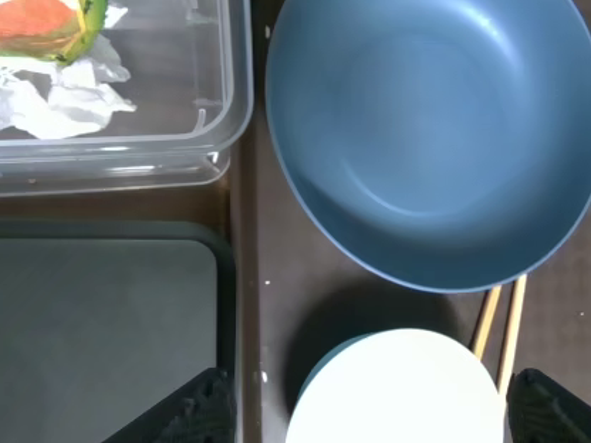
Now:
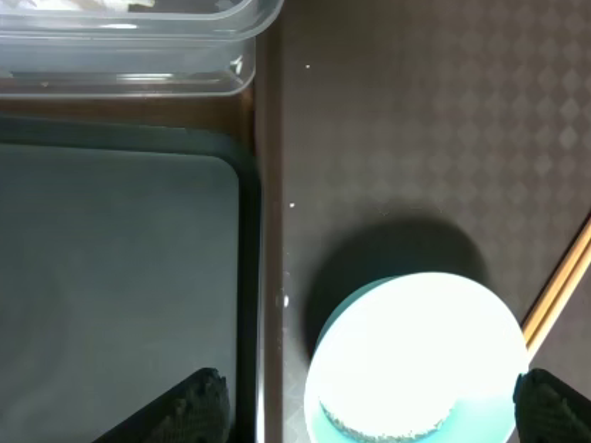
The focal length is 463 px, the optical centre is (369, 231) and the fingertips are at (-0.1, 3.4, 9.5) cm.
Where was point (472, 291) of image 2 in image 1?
[446, 347]
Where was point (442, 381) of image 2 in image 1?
[421, 439]
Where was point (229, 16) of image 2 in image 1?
[201, 134]
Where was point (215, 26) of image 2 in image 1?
[189, 143]
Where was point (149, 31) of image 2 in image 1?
[130, 151]
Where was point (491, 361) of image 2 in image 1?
[466, 418]
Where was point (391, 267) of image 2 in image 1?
[364, 332]
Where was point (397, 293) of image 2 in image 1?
[373, 349]
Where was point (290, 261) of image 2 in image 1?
[267, 336]
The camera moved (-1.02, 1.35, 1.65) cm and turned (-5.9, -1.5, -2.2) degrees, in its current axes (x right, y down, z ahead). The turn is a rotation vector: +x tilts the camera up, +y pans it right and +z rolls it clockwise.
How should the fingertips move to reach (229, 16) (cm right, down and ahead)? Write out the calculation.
In image 1: (201, 134)
Lens distortion: small
With the camera's turn undone = (201, 134) rotated by (5.9, 1.5, 2.2) degrees = (215, 78)
Parallax in y = 78 - 16 = 62 px
Pixels from centre = 78 - 231 = -153 px
Depth = (focal length * move down - pixels from centre * move ahead) / parallax = (463 * 1.35 - (-153) * 1.65) / 62 = (625.05 - (-252.45)) / 62 = 877.5 / 62 = 14.2 cm
Right of the camera = (x - centre x) * depth / focal length = (229 - 369) * 14.2 / 463 = -4.3 cm
Down from the camera = (y - centre y) * depth / focal length = (16 - 231) * 14.2 / 463 = -6.6 cm
Offset = (right, down, depth) - fingertips = (-4.3, -6.6, 14.2) - (-0.1, 3.4, 9.5) = (-4.2, -10.0, 4.7) cm
Would closing now pinch that exact spot? no
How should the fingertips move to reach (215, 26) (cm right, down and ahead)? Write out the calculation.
In image 1: (189, 143)
Lens distortion: small
With the camera's turn undone = (189, 143) rotated by (5.9, 1.5, 2.2) degrees = (203, 87)
Parallax in y = 87 - 26 = 61 px
Pixels from centre = 87 - 231 = -144 px
Depth = (focal length * move down - pixels from centre * move ahead) / parallax = (463 * 1.35 - (-144) * 1.65) / 61 = (625.05 - (-237.6)) / 61 = 862.65 / 61 = 14.1 cm
Right of the camera = (x - centre x) * depth / focal length = (215 - 369) * 14.1 / 463 = -4.7 cm
Down from the camera = (y - centre y) * depth / focal length = (26 - 231) * 14.1 / 463 = -6.2 cm
Offset = (right, down, depth) - fingertips = (-4.7, -6.2, 14.1) - (-0.1, 3.4, 9.5) = (-4.6, -9.6, 4.6) cm
Would closing now pinch that exact spot? no
